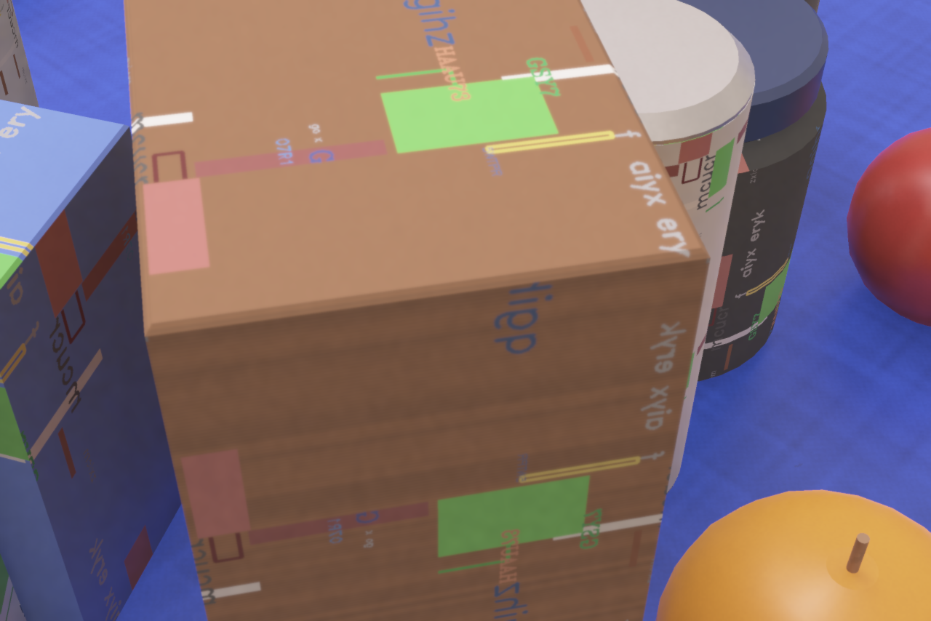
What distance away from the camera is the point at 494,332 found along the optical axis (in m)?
0.138

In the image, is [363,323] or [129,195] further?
[129,195]

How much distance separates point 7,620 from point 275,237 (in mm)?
209

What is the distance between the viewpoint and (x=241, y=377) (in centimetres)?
13.5

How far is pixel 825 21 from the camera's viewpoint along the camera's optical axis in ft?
1.766

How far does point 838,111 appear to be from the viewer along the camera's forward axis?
0.496 meters

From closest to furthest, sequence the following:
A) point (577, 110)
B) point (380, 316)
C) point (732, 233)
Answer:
point (380, 316)
point (577, 110)
point (732, 233)

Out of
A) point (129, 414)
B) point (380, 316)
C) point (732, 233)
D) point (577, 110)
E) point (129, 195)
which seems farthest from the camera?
point (732, 233)

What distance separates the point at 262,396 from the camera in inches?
5.41

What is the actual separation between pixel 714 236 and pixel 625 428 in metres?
0.153

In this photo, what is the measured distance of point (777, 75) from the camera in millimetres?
333

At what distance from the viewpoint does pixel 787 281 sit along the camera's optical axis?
43.1 cm

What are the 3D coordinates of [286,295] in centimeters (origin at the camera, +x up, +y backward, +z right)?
(0.1, -13.1, -1.7)

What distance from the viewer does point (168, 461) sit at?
350mm

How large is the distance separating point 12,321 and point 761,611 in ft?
0.517

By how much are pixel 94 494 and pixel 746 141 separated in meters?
0.177

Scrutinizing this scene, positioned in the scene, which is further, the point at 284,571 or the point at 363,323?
the point at 284,571

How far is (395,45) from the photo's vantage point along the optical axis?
0.532 ft

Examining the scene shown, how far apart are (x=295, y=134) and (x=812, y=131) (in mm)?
228

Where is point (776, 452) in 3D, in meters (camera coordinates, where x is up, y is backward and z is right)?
(-0.040, -0.381, 0.087)

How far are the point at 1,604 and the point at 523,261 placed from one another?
21.7cm

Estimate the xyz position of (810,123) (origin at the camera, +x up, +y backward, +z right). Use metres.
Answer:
(0.048, -0.349, 0.089)

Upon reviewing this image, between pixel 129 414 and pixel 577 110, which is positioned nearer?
pixel 577 110
